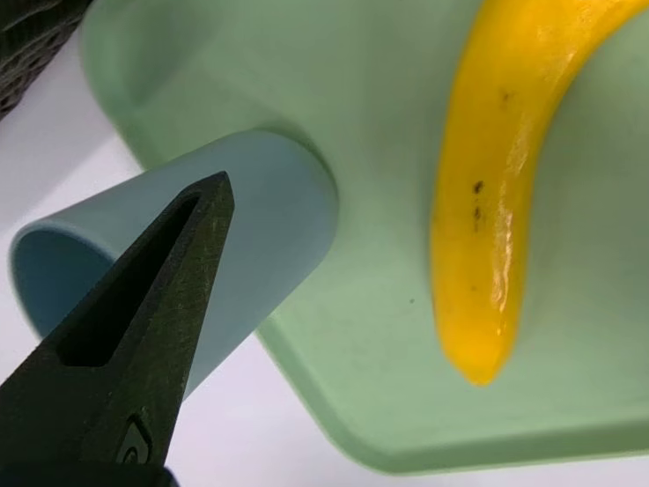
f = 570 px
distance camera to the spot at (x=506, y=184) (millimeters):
169
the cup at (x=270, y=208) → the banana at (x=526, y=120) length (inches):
4
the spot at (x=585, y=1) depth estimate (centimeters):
14
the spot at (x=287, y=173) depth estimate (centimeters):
23
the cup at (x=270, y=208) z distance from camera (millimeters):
212
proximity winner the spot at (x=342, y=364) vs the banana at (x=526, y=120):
banana at (x=526, y=120)
